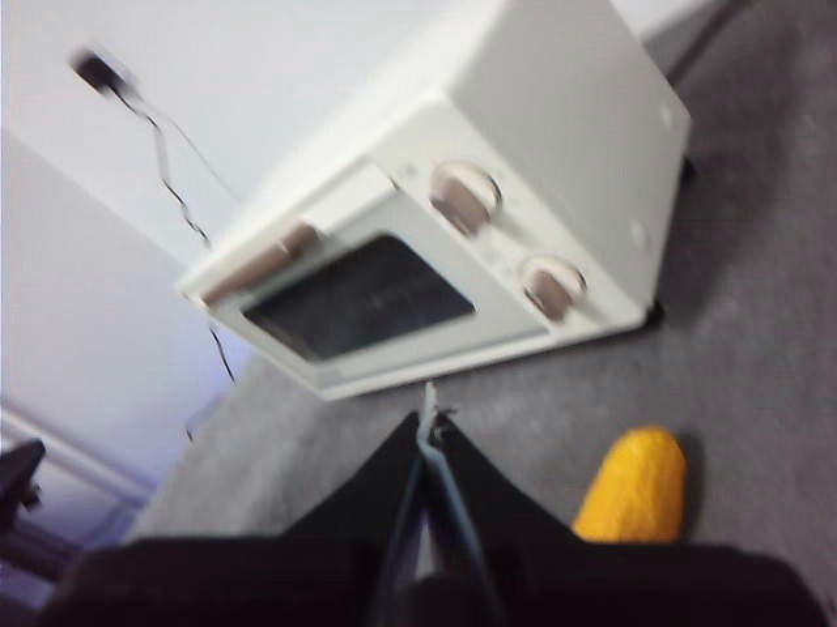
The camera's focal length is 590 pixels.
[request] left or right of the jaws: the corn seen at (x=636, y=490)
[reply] right
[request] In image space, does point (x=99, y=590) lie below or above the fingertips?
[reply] below
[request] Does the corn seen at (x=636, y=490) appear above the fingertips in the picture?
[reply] no
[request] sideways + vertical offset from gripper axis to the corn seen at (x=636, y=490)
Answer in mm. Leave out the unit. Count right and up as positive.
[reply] [96, -103]
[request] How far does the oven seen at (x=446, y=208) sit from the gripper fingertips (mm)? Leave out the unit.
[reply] 181
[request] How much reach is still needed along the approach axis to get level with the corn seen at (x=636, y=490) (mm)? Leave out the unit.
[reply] 108
